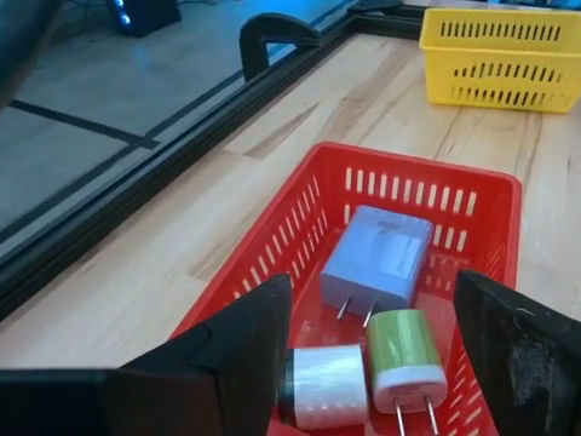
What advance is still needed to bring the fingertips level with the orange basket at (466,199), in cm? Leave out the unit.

10.6

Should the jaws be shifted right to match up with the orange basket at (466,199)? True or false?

true

